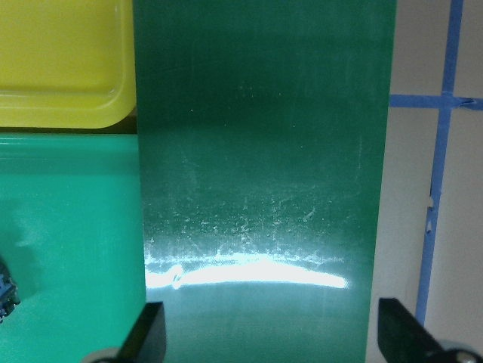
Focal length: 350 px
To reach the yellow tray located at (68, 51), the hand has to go left.
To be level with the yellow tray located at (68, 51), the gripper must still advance 11.7 cm.
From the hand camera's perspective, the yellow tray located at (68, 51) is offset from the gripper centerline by 14.3 cm up.
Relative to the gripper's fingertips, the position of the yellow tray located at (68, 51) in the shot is higher.
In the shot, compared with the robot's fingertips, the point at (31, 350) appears lower.
